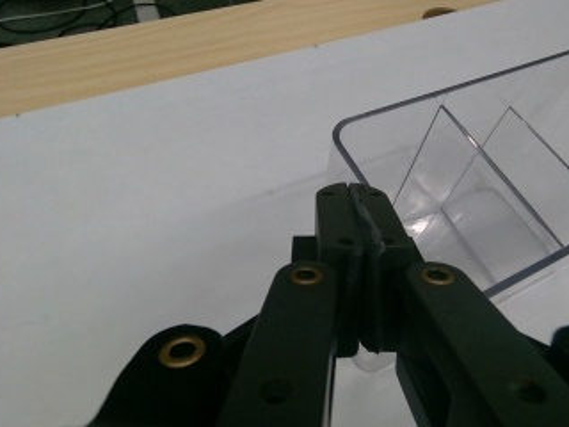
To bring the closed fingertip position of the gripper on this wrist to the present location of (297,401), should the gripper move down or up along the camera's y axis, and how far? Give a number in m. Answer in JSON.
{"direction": "down", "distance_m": 0.018}

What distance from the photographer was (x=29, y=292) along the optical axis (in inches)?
7.45

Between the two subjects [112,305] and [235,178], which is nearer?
[112,305]

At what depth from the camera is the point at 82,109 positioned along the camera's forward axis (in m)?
0.247

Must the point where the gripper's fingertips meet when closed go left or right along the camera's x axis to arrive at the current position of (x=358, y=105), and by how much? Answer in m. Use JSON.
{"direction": "right", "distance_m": 0.028}

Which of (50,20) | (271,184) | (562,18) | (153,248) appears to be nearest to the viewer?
(153,248)

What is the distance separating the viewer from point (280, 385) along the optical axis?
0.052 meters

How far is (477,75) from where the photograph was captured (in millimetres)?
271

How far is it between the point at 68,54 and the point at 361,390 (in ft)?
1.012

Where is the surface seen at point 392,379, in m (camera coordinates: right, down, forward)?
(0.049, 0.075, 0.169)

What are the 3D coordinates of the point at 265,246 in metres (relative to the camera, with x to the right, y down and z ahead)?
(-0.009, 0.017, 0.202)

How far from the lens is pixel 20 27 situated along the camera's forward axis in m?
1.258

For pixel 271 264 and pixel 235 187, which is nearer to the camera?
pixel 271 264

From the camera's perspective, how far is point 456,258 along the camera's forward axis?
20.0cm

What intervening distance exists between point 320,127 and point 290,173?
1.61 inches

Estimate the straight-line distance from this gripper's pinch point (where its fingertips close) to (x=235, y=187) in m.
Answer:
0.121

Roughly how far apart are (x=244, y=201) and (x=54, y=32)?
4.453 feet

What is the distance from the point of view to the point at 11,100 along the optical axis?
0.277 metres

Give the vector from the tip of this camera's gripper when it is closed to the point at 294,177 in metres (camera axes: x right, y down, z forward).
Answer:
(-0.015, -0.028, 0.113)

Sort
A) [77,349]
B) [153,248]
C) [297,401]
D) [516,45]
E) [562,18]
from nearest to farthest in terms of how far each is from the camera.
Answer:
[297,401], [77,349], [153,248], [516,45], [562,18]

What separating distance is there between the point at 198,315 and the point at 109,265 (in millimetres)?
52

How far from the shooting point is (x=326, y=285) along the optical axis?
0.235ft

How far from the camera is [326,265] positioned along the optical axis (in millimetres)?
77

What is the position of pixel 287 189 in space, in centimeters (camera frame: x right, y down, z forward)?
(0.2, -1.4, 22.0)

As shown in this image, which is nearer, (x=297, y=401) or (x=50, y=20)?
(x=297, y=401)

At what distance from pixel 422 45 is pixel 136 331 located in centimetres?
27.2

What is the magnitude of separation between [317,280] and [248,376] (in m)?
0.025
